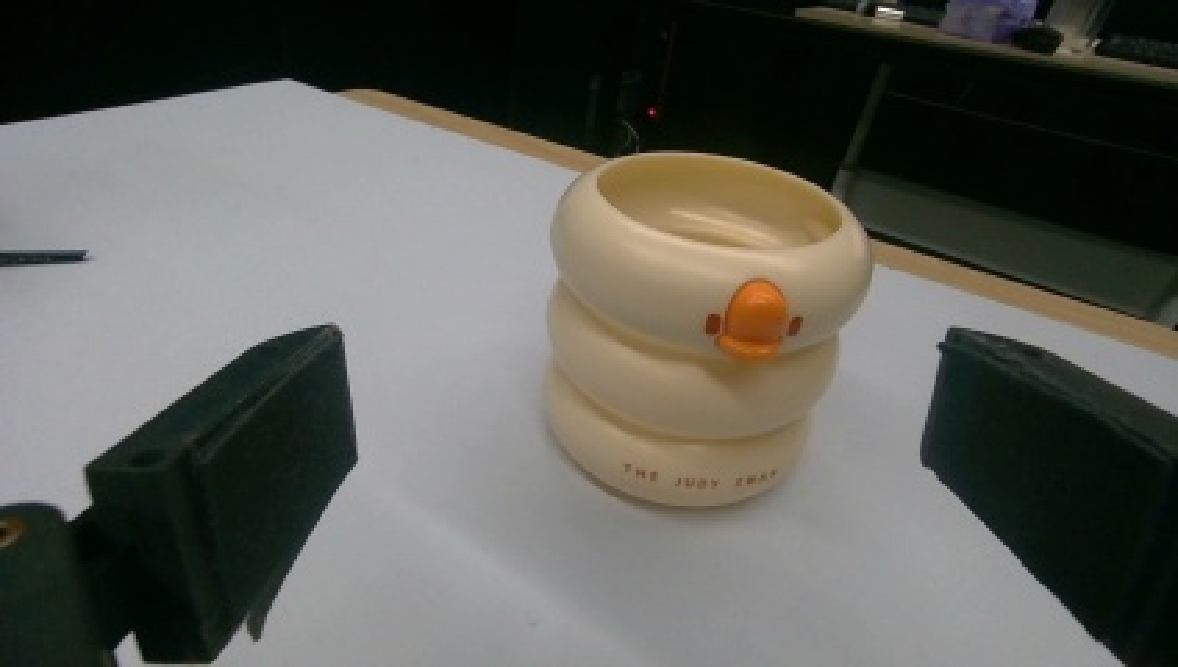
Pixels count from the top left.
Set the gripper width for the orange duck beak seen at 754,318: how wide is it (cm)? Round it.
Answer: 2 cm or so.
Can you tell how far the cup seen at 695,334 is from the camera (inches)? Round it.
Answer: Somewhere near 6 in.
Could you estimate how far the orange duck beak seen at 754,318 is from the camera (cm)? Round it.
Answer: 16 cm.
